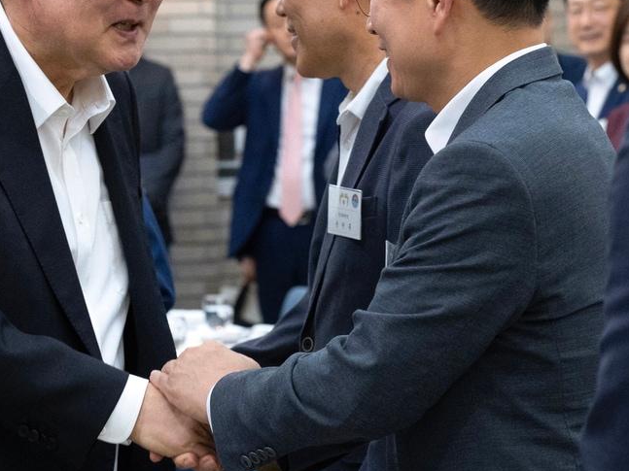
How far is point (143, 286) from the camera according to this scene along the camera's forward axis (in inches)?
90.0

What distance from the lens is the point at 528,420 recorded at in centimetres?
191

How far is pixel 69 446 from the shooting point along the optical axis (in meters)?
2.05

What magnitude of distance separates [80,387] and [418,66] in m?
0.62

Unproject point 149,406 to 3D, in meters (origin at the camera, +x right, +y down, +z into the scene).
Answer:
(-0.22, 0.23, 2.12)

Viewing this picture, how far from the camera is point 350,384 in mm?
1916

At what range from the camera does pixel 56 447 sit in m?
2.05

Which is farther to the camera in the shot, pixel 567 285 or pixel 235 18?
pixel 235 18

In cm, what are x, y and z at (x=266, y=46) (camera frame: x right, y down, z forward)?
(-25, -100, 827)

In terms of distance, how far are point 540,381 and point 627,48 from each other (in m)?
5.01

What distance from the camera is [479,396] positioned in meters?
1.93

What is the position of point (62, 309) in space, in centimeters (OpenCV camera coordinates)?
(-33, 10, 209)

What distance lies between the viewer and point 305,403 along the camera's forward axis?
1.97 meters

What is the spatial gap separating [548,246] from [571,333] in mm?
119

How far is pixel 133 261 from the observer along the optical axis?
226 cm

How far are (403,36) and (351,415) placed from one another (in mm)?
526

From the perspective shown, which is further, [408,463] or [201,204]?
[201,204]

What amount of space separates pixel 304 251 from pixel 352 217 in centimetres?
529

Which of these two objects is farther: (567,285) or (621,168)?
(567,285)

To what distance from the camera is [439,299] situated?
1.85 m

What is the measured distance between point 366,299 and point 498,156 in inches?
20.9

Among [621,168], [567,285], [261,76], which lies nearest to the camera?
[621,168]

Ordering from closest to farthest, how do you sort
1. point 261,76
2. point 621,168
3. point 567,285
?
1. point 621,168
2. point 567,285
3. point 261,76
